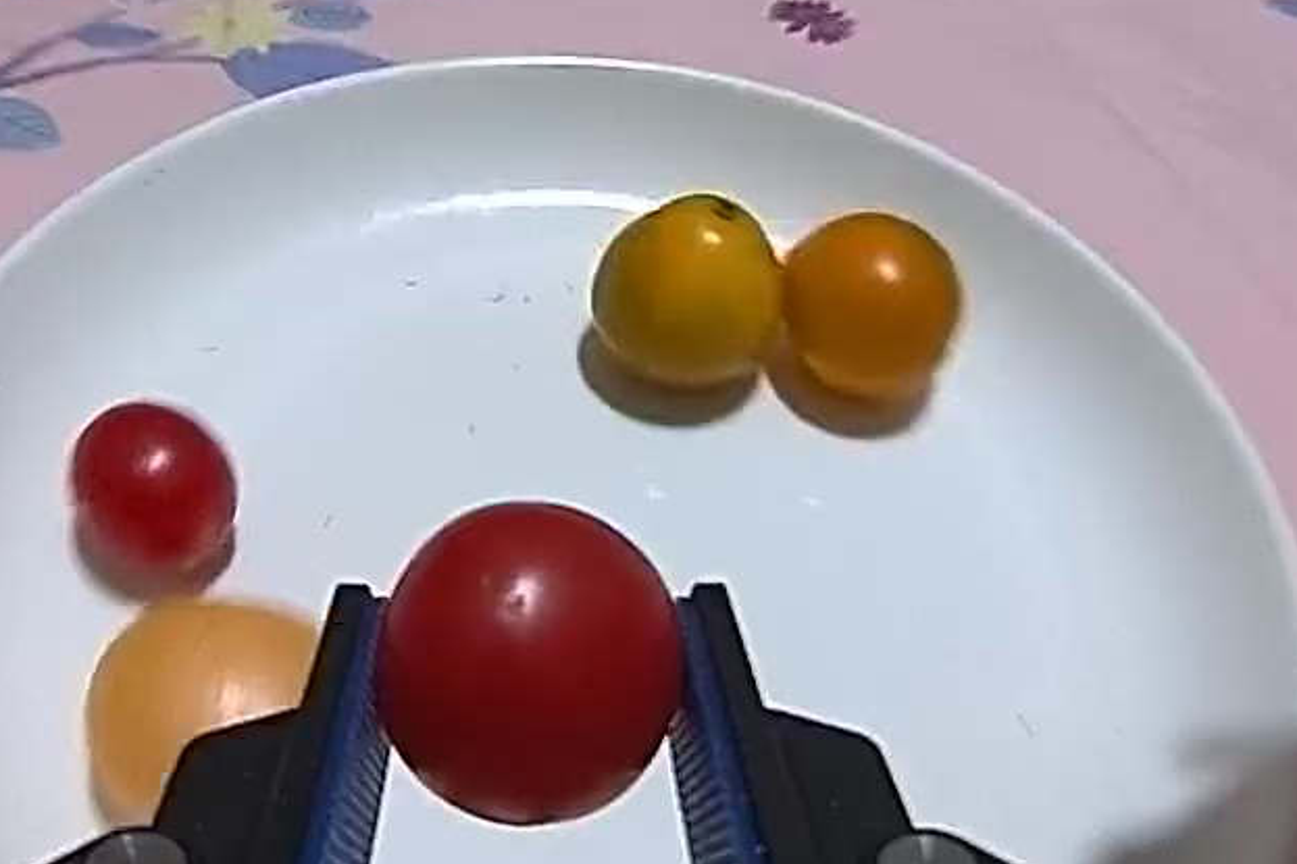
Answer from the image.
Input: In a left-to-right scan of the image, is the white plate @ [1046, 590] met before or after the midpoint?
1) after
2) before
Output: 1) after
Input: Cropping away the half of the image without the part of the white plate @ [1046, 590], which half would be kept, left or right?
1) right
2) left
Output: 1) right
